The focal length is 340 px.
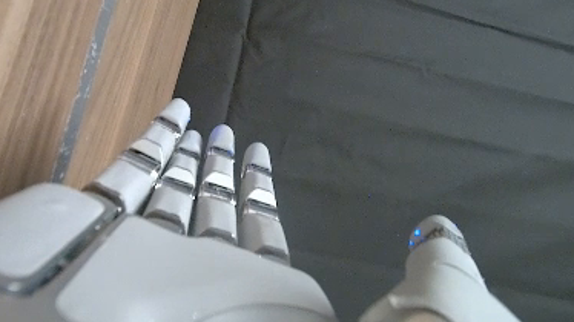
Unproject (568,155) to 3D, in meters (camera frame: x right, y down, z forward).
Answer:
(0.443, -0.008, 0.607)

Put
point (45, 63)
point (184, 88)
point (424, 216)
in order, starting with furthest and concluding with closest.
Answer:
1. point (424, 216)
2. point (184, 88)
3. point (45, 63)

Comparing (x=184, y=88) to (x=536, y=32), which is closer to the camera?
(x=184, y=88)

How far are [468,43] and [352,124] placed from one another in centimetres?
22.2

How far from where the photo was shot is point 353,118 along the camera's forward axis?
546 millimetres

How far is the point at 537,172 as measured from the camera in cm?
59.8

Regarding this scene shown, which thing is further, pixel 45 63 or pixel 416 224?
pixel 416 224

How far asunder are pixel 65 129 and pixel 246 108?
1.060 feet

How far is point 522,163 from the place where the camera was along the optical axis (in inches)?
23.37

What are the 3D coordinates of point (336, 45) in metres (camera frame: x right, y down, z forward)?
(0.073, -0.165, 0.542)

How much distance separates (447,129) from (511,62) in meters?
0.145

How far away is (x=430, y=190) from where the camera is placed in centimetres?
56.7

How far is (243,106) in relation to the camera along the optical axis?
513 mm

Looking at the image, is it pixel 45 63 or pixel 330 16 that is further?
pixel 330 16

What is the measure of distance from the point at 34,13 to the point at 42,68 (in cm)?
2.8

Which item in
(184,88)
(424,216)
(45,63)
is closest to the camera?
(45,63)

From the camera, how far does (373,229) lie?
0.550 m

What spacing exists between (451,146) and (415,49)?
15.2 cm

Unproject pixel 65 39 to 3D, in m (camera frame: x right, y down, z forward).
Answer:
(-0.128, -0.065, 0.182)

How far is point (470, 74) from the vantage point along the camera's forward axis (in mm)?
580

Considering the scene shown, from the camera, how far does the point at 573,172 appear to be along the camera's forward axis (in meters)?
0.608

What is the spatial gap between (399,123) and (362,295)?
253 millimetres

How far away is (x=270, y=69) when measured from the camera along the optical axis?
1.714 ft
